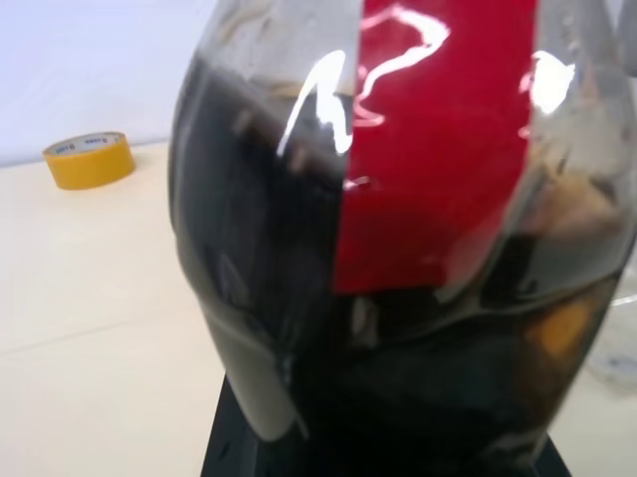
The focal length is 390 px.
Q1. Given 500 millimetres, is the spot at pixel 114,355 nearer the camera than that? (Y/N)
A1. Y.

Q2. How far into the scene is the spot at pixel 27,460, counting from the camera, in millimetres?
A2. Somewhere near 158 millimetres.

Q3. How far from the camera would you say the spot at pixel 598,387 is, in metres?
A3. Roughly 0.167 metres.

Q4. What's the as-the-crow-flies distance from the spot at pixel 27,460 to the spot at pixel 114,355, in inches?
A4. roughly 2.2 inches

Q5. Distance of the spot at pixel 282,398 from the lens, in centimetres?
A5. Around 7.9 centimetres.

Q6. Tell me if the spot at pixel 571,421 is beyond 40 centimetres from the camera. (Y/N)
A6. N.

